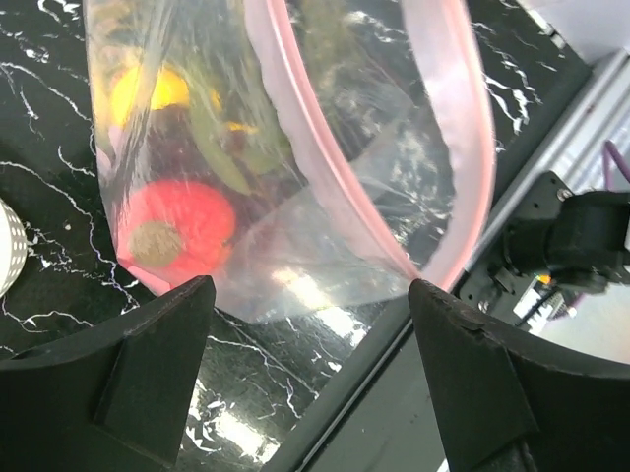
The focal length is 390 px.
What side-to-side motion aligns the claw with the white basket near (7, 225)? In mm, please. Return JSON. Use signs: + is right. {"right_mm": -214}
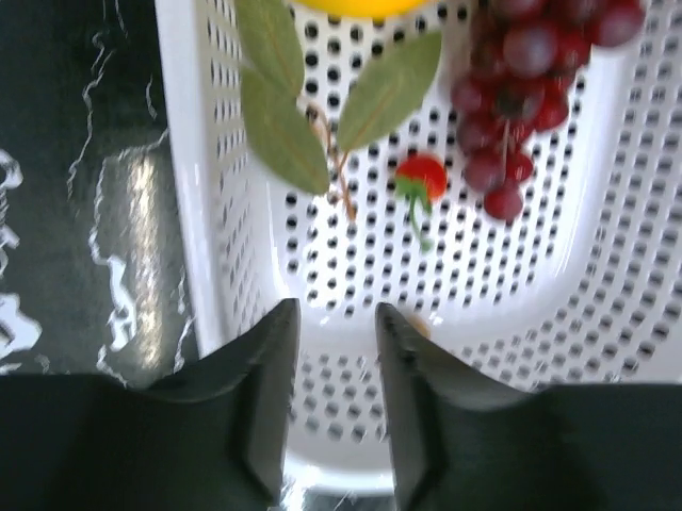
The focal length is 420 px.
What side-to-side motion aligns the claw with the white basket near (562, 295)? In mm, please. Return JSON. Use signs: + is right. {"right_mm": 139}
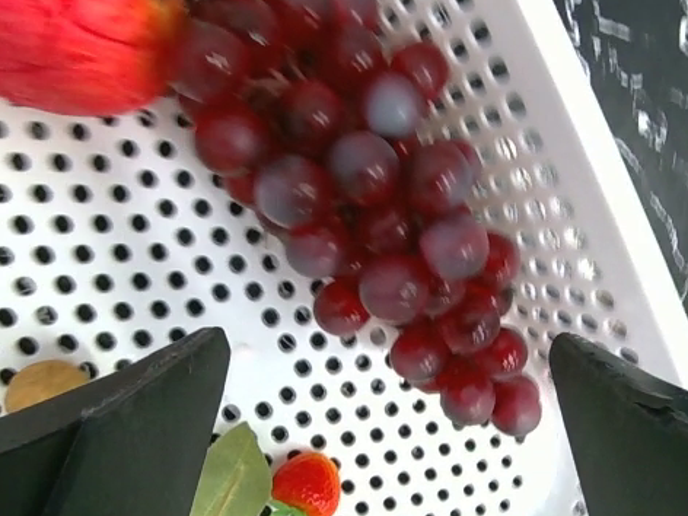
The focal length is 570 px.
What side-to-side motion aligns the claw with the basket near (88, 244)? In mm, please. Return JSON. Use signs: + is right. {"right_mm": -105}
